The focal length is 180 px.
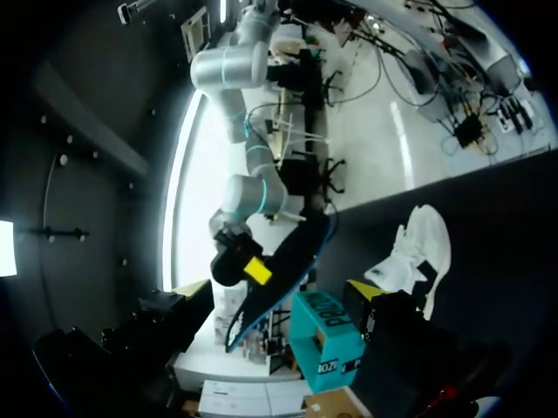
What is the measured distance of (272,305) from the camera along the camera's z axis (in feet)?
0.658

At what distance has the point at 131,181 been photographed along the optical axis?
7.674 ft

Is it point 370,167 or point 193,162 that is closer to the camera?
point 370,167

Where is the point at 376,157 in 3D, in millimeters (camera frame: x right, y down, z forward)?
(928, -557, 1558)

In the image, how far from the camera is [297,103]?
364.2cm

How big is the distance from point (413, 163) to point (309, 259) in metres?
1.371

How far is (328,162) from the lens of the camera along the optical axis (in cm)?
259.0

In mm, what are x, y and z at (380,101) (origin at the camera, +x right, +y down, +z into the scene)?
(991, -1123, 1376)

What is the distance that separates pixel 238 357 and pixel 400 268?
4.005m

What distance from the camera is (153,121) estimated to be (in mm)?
2493

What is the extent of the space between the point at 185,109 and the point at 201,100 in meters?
0.817

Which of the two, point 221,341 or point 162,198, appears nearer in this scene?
point 162,198

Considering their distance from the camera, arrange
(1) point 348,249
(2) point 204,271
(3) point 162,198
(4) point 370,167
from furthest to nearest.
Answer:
(2) point 204,271 → (3) point 162,198 → (4) point 370,167 → (1) point 348,249

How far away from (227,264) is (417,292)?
0.397 m

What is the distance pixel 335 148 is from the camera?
2.448 meters

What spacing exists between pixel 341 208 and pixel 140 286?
3.574 meters

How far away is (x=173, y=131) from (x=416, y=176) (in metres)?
3.844

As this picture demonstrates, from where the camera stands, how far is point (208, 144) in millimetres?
3196

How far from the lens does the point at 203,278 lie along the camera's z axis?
295.2 cm

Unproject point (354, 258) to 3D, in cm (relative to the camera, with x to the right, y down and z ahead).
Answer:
(26.6, 15.8, 61.5)

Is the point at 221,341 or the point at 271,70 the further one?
the point at 221,341

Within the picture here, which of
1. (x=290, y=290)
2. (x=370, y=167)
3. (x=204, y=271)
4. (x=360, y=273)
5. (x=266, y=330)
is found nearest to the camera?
(x=290, y=290)

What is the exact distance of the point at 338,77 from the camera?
2.209 meters
